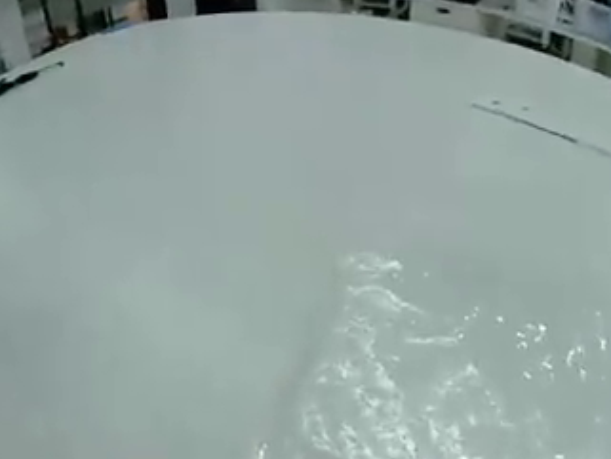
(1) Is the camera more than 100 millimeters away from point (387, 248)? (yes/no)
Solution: yes
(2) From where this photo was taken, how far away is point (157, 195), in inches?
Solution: approx. 10.6 inches
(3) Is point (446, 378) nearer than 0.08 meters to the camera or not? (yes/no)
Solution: no
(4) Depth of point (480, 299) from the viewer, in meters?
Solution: approx. 0.183 meters
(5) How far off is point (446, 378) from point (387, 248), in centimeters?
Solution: approx. 8.3 centimeters
